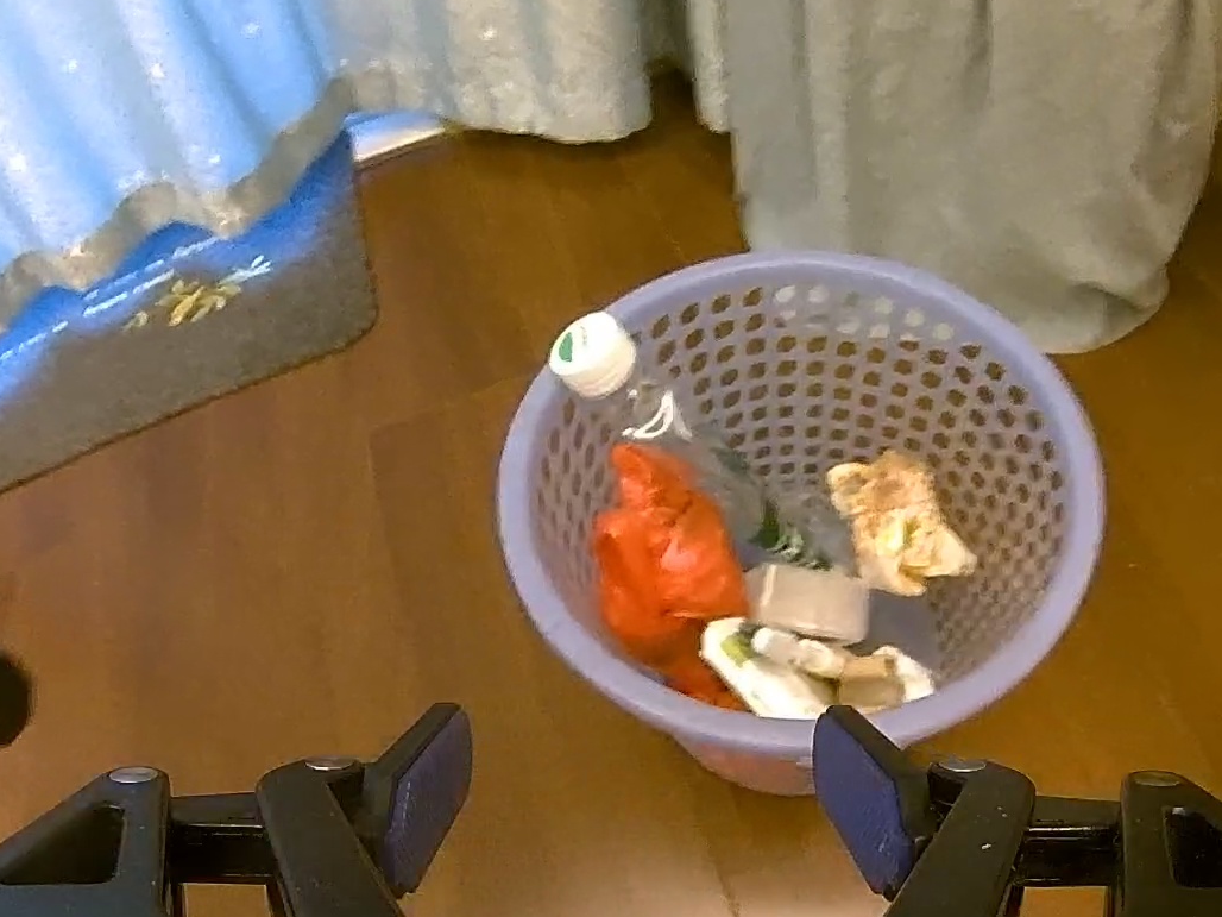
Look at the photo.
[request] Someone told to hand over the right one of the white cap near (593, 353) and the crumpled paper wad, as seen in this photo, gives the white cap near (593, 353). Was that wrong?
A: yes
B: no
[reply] A
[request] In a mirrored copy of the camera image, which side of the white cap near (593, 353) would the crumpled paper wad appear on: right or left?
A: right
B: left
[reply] B
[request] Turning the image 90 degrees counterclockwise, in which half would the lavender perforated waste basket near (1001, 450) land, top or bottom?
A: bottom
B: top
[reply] B
